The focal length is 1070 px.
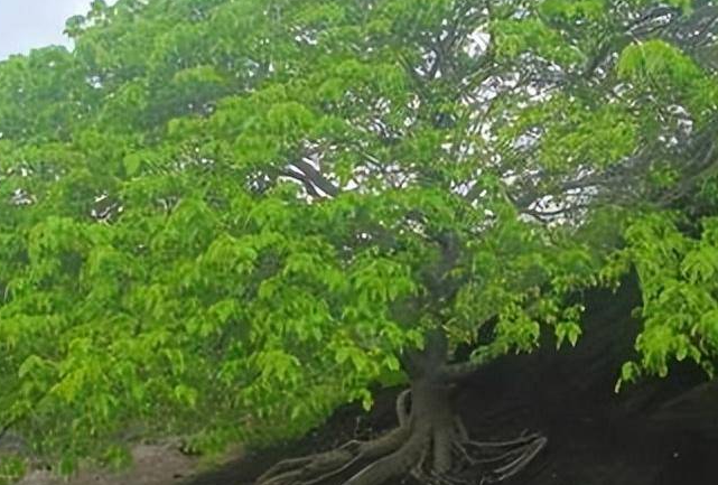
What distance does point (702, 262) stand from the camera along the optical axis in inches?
292

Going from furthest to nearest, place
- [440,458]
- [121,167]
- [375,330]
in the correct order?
[440,458] → [121,167] → [375,330]

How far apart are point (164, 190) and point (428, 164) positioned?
2070mm

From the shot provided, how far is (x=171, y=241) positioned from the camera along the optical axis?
7.57 metres

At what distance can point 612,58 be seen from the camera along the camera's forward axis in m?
9.85

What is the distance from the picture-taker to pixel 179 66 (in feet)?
31.0

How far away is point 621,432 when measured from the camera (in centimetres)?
1124

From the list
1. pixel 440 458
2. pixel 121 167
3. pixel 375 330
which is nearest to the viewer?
pixel 375 330

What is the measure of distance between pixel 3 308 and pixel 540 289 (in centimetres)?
459

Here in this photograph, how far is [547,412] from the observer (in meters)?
12.4

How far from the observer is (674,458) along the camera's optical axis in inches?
414

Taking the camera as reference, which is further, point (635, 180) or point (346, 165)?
point (635, 180)

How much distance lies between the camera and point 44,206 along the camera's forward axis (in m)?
8.66

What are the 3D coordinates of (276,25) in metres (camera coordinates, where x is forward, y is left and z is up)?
(9.26, 0.72, 1.89)

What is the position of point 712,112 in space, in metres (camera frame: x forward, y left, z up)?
(8.88, -3.02, 1.11)

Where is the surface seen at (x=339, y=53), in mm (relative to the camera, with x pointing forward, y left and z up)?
(8905, 157, 1589)

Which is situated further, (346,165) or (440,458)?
(440,458)

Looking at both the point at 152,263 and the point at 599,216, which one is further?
the point at 599,216

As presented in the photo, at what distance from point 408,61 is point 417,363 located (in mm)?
3702

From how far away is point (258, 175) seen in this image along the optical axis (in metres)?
8.73

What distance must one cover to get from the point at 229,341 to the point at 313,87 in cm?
215

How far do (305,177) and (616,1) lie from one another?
3116mm

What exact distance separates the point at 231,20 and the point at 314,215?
2.19 metres
